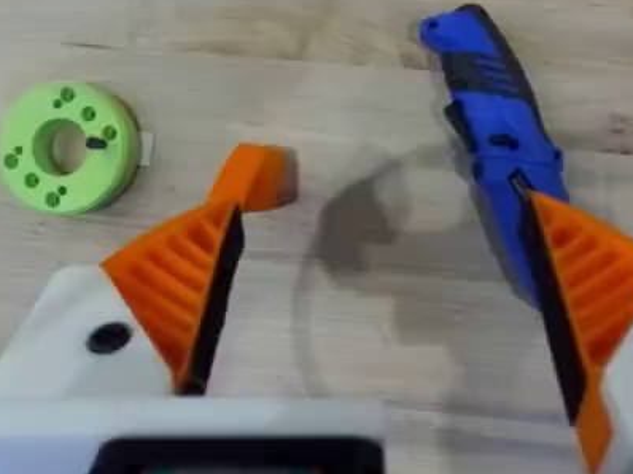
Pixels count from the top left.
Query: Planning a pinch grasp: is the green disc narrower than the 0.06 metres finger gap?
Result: No
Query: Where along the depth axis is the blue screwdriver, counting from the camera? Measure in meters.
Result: 0.352 metres
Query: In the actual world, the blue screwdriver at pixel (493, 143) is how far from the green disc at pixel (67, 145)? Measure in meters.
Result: 0.286 metres
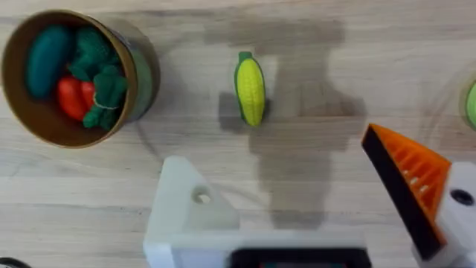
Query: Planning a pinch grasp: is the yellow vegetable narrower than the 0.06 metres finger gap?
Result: Yes
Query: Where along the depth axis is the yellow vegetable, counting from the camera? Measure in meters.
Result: 0.329 metres
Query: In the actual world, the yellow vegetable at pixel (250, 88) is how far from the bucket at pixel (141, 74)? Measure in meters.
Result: 0.129 metres
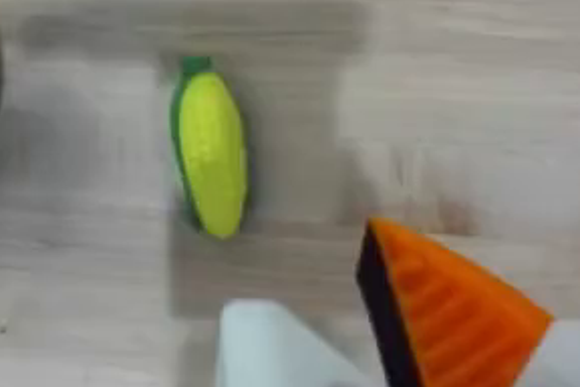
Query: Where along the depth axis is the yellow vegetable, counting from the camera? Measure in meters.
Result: 0.359 metres
